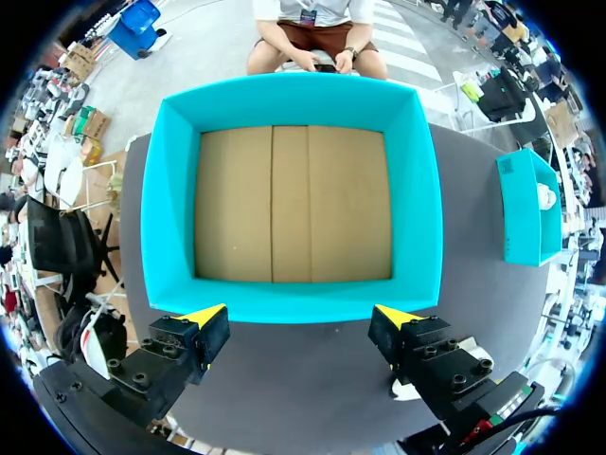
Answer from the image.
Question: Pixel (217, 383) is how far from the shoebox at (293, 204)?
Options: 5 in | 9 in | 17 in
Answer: 17 in

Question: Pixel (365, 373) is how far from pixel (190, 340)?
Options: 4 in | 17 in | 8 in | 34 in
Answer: 17 in

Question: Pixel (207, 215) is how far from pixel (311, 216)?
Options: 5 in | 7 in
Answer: 7 in

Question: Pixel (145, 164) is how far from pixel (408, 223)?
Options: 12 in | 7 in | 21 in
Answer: 21 in

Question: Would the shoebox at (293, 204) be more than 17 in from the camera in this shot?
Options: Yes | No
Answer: No

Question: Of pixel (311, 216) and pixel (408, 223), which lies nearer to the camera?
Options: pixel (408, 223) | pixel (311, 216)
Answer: pixel (408, 223)

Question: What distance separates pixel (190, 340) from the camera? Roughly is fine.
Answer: 3 in

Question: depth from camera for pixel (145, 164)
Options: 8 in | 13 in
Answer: 13 in

